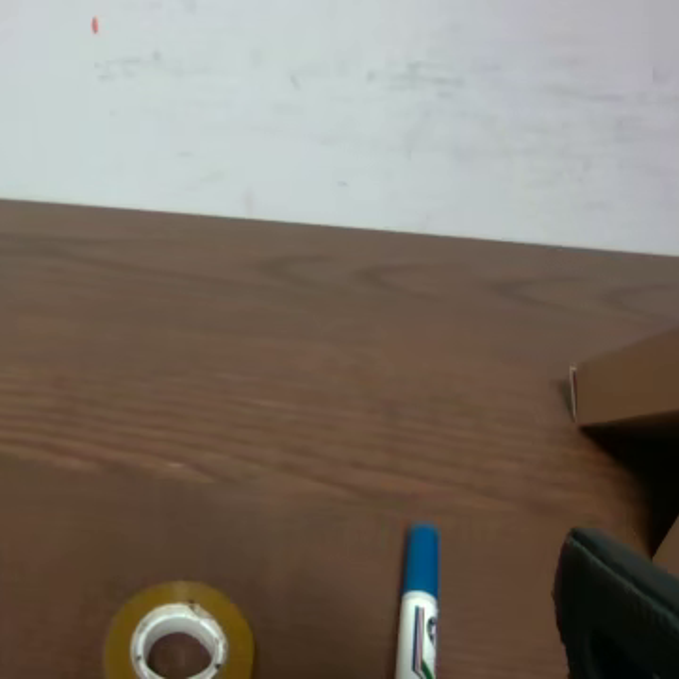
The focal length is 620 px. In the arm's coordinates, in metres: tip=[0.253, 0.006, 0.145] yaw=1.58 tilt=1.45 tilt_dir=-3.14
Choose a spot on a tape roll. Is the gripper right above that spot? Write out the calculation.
Tape roll: pixel (191, 610)
Spot straight below the gripper: below the picture
Gap right in the picture ≈ -0.020 m
Gap up in the picture ≈ 0.081 m
Picture right, in the arm's axes = (cos(yaw), sin(yaw)) = (cos(1.58), sin(1.58)) = (-0.009, 1.000)
Picture up, in the arm's axes = (-sin(yaw), cos(yaw)) = (-1.000, -0.009)
Move = gap right * picture right + gap up * picture up = -0.020 * (-0.009, 1.000) + 0.081 * (-1.000, -0.009) = (-0.081, -0.021) m
Goal = tip + move = (0.253, 0.006) + (-0.081, -0.021) = (0.172, -0.015) m
Length of the move = sqrt((-0.081)^2 + (-0.021)^2) = 0.084 m
Lined up (within 0.02 m)? 0.084 >= 0.02, so no
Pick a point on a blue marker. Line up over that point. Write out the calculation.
Blue marker: pixel (421, 566)
Spot straight below the gripper: below the picture
Gap right in the picture ≈ 0.077 m
Gap up in the picture ≈ 0.108 m
Picture right, in the arm's axes = (cos(yaw), sin(yaw)) = (cos(1.58), sin(1.58)) = (-0.009, 1.000)
Picture up, in the arm's axes = (-sin(yaw), cos(yaw)) = (-1.000, -0.009)
Move = gap right * picture right + gap up * picture up = 0.077 * (-0.009, 1.000) + 0.108 * (-1.000, -0.009) = (-0.109, 0.076) m
Goal = tip + move = (0.253, 0.006) + (-0.109, 0.076) = (0.144, 0.082) m
Length of the move = sqrt((-0.109)^2 + 0.076^2) = 0.133 m
Lined up before moving (within 0.02 m)? 0.133 >= 0.02, so no
